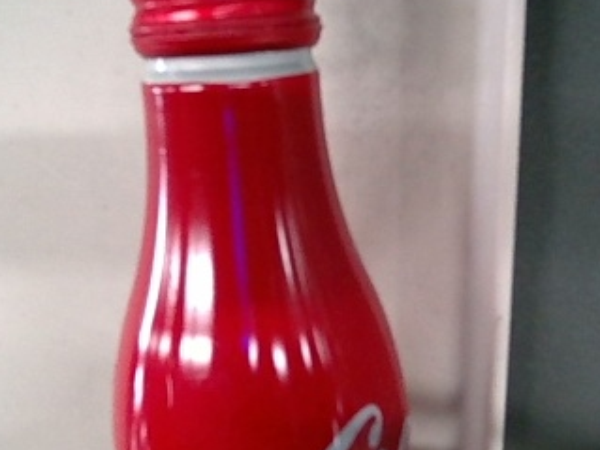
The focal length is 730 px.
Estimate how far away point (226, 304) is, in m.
0.104
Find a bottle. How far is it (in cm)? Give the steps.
Location: (251, 362)
Edges: (128, 309), (380, 309)
Apparent size = 380 - 128 = 252 px
True size ≈ 3.9 cm
Distance = focal length · true size / apparent size = 730 · 3.9 / 252 = 11.3 cm
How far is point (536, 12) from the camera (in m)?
0.147
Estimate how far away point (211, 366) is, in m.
0.104
